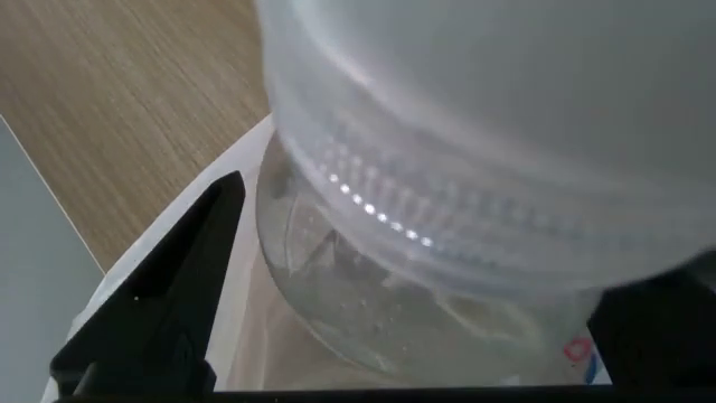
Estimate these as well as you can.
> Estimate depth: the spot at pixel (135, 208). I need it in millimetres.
182
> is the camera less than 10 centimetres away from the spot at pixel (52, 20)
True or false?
False.
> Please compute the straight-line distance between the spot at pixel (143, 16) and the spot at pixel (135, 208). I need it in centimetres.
13.6
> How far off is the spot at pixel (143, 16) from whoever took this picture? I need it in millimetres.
233
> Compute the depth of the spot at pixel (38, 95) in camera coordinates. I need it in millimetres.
209
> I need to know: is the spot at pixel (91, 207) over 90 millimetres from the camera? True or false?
True.
